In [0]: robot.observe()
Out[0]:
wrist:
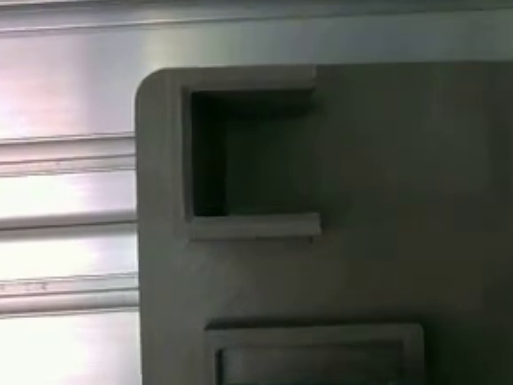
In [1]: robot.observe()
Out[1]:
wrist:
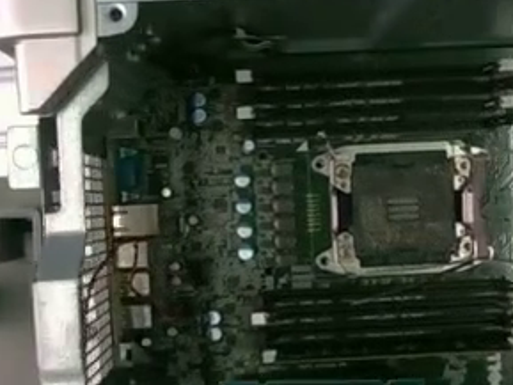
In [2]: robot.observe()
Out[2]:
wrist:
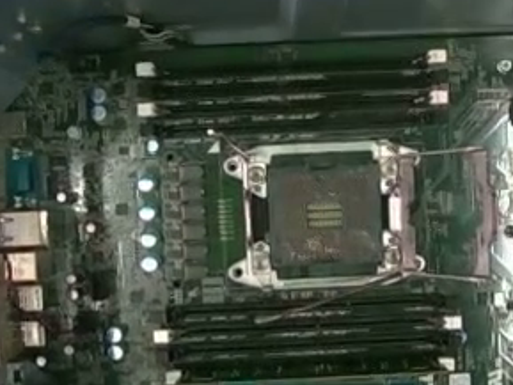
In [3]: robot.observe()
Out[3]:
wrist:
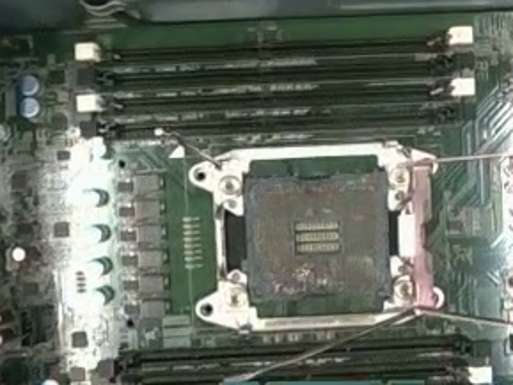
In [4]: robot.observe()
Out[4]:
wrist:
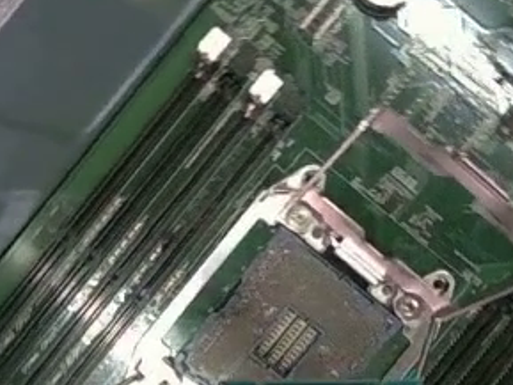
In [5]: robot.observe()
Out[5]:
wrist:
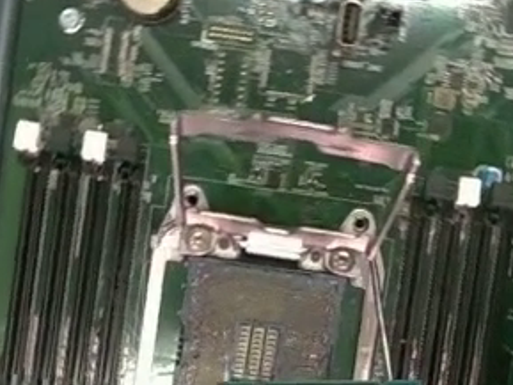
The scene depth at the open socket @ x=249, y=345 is 22.8 centimeters.
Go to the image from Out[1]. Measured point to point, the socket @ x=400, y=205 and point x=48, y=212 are 20.9 centimeters apart.
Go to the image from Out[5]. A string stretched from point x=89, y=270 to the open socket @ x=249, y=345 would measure 5.7 centimeters.
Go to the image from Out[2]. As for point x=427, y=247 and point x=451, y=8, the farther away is point x=427, y=247.
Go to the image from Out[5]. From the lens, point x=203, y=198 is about 23.1 centimeters away.
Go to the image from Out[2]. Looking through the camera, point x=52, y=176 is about 37.5 centimeters away.
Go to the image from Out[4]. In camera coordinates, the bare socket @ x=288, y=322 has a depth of 23.2 centimeters.
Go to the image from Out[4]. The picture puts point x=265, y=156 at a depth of 23.2 centimeters.
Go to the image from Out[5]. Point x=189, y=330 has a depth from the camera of 22.8 centimeters.
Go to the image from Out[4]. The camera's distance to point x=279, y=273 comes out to 23.0 centimeters.
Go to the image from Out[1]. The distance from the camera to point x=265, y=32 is 36.7 centimeters.
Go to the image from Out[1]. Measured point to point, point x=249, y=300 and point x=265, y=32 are 15.1 centimeters apart.
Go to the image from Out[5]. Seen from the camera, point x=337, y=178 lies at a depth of 23.1 centimeters.
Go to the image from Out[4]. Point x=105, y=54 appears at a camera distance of 19.4 centimeters.
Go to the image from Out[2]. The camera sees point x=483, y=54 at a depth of 37.1 centimeters.
